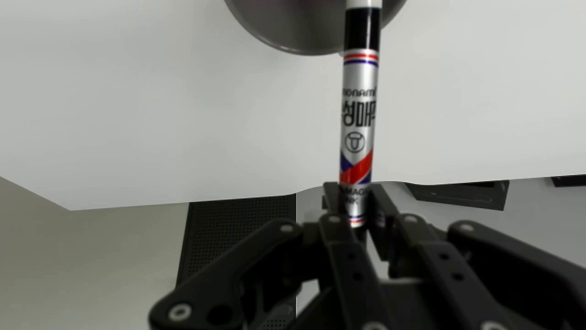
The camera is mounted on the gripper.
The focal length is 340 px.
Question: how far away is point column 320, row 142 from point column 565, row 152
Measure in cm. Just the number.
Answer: 37.2

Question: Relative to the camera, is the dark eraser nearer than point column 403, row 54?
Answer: Not in this picture

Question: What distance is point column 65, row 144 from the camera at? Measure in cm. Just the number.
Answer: 49.5

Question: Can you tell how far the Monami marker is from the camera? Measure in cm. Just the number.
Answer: 14.7

